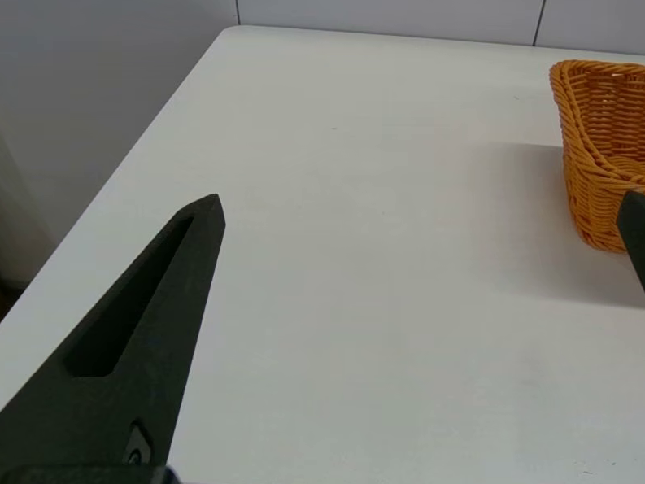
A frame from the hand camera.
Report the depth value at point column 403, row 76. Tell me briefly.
0.600 meters.
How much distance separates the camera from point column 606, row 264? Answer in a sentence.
Point column 606, row 264 sits about 0.373 meters away.
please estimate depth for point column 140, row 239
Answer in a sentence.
It's 0.400 meters away.
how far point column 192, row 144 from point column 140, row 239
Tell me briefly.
~0.129 meters
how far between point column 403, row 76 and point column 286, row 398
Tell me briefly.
Close to 0.424 meters.
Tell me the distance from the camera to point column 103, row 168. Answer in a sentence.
The camera is 0.939 meters from point column 103, row 168.
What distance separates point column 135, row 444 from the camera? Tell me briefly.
0.079 meters.
